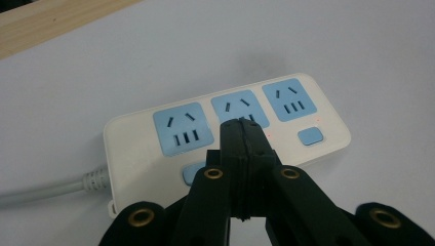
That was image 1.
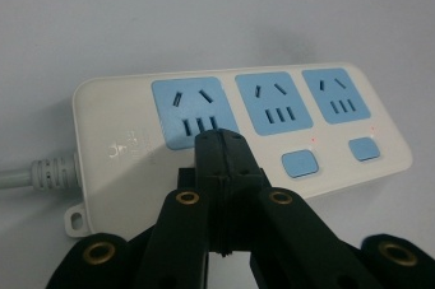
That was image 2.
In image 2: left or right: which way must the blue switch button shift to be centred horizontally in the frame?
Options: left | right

left

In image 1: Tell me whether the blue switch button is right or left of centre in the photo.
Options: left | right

right

